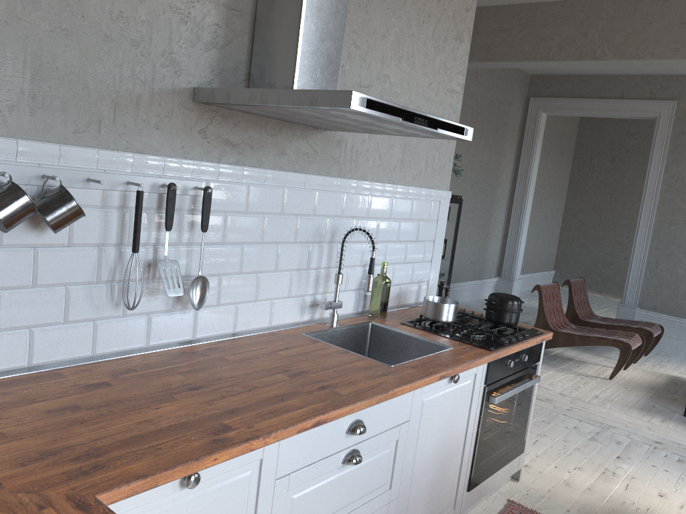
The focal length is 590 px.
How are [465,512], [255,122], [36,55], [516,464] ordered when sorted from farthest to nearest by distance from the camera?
[516,464] → [465,512] → [255,122] → [36,55]

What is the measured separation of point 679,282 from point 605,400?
3457 mm

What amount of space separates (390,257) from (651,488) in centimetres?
201

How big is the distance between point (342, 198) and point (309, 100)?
3.31 ft

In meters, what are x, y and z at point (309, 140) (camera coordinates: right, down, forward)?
(-0.25, -0.50, 2.54)

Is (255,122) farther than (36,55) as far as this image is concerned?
Yes

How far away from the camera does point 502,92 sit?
805 cm

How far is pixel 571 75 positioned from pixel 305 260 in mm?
6930

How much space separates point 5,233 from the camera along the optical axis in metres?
1.62

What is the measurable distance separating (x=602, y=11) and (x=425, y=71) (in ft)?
9.23

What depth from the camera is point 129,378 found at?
69.6 inches

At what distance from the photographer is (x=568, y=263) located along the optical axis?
10706 mm

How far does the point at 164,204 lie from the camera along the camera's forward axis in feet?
6.55

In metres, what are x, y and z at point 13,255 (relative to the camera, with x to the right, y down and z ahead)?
(-0.99, 0.00, 1.65)

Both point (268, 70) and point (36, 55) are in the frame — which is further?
point (268, 70)

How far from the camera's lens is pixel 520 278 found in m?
9.03

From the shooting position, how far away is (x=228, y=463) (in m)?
1.47

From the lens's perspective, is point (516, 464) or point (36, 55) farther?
point (516, 464)

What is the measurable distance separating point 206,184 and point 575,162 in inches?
377

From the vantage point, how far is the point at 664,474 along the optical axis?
3.58 meters

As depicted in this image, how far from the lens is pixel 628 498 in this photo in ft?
10.6

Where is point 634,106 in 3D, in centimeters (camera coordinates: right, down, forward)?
(347, -196, 775)

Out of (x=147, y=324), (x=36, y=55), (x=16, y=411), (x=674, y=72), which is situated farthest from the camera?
(x=674, y=72)
